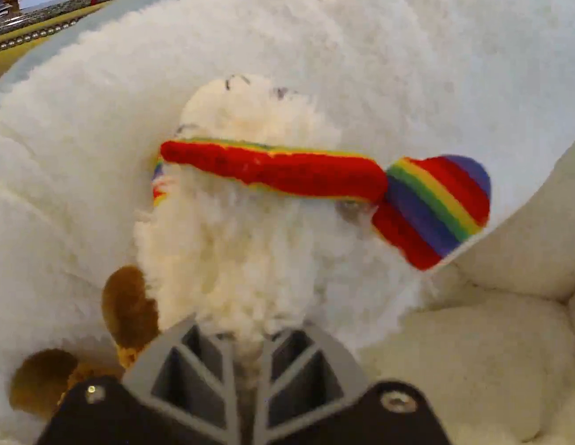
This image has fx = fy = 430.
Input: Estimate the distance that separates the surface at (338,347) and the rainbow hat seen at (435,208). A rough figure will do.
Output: The actual distance between the surface at (338,347) and the rainbow hat seen at (435,208) is close to 41 millimetres.
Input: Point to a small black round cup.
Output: I don't see a small black round cup.
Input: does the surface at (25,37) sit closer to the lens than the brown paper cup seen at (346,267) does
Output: I don't see the brown paper cup anywhere in the frame.
